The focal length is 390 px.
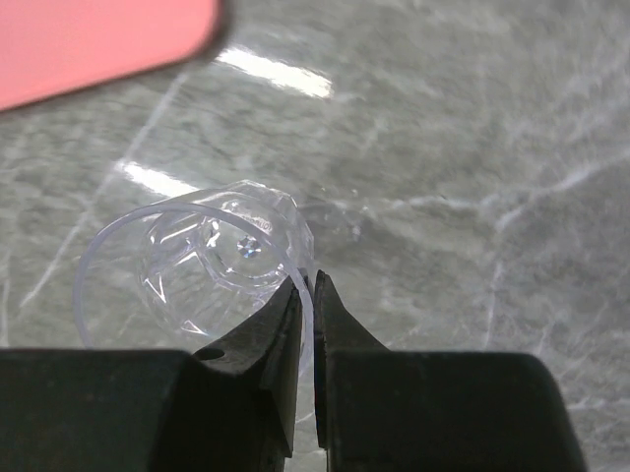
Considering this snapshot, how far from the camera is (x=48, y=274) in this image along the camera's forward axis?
0.315m

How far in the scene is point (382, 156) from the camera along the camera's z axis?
0.783ft

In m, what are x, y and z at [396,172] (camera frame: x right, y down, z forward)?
(0.045, -0.038, 0.239)

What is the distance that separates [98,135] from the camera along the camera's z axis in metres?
0.278

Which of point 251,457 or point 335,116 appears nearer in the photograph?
point 251,457

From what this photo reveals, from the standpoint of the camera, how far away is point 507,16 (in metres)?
0.209

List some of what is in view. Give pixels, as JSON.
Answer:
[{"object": "tilted glass", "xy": [212, 246]}]

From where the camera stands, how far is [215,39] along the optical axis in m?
0.246

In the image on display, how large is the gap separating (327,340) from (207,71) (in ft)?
0.739

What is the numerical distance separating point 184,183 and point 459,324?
8.22 inches

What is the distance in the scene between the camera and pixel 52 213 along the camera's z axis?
0.301 m

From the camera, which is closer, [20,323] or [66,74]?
[66,74]

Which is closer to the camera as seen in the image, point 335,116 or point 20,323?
point 335,116

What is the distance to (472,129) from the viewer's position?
0.736 ft

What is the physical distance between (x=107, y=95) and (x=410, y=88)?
208 millimetres

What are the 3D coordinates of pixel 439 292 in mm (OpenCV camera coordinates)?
(75, 38, 248)

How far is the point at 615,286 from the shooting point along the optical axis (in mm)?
225

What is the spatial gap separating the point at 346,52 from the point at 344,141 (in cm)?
5.2
